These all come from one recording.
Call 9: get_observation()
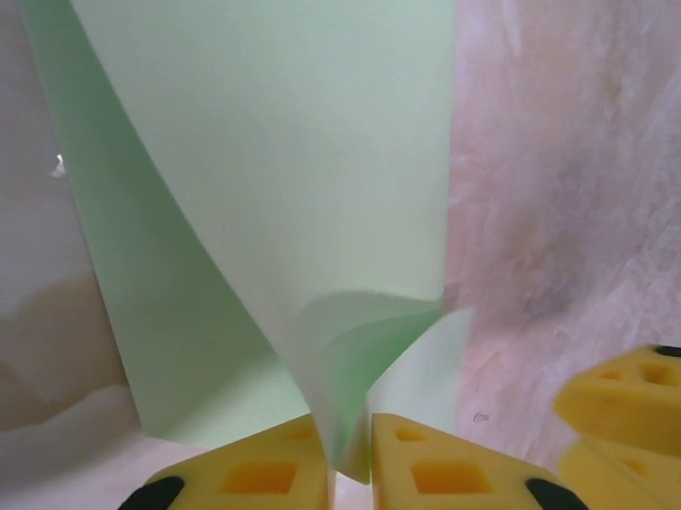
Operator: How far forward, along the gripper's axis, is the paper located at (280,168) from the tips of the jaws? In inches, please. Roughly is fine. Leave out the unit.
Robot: 1
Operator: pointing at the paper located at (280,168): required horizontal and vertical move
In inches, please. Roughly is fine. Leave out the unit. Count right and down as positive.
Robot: -1, -2
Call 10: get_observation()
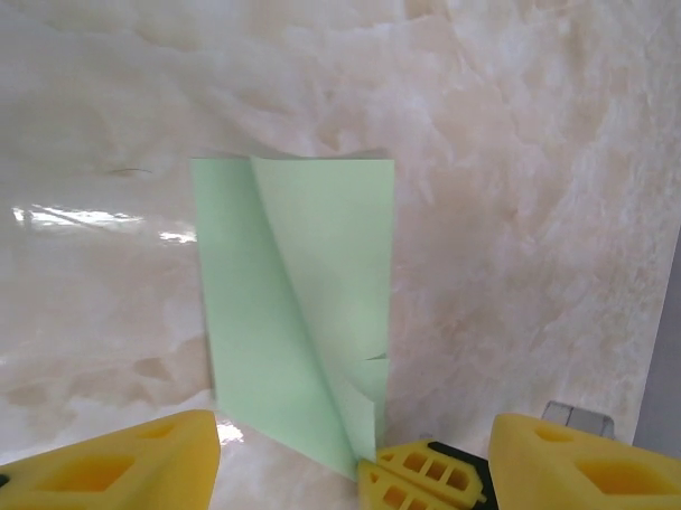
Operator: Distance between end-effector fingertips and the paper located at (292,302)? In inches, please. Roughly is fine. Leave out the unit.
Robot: 4
